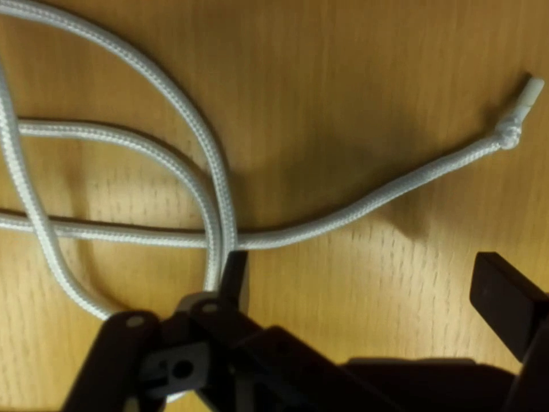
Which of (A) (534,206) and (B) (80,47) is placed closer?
(B) (80,47)

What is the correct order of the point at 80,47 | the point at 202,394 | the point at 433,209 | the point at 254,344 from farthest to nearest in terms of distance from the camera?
the point at 433,209, the point at 80,47, the point at 202,394, the point at 254,344

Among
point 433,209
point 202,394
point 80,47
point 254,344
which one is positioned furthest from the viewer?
point 433,209

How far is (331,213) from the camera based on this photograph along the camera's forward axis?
18.8cm

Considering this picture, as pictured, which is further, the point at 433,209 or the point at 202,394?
the point at 433,209

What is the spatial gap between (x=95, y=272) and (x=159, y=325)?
3.77 inches

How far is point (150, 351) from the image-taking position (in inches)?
4.04

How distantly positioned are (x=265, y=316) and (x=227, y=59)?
0.387 feet

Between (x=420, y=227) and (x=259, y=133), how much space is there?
8.5 cm

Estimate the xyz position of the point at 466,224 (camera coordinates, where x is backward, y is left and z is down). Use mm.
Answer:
(-193, -89, 8)

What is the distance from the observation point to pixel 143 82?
0.172m

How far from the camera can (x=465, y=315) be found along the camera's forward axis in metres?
0.206

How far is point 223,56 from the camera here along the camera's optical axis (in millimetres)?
171

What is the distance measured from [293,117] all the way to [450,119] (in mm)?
68

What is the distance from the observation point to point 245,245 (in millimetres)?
189

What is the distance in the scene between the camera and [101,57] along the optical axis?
0.169 metres

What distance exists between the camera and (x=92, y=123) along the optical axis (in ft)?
0.576

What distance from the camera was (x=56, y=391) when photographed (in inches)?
8.22

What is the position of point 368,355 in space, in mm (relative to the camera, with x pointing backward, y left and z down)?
(-211, -48, 75)

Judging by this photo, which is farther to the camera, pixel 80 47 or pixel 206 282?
pixel 206 282

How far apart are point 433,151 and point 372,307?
0.260 ft

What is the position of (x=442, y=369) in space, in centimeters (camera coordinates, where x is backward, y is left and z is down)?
(-9.3, -3.8, 3.7)

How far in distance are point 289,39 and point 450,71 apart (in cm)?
6.9
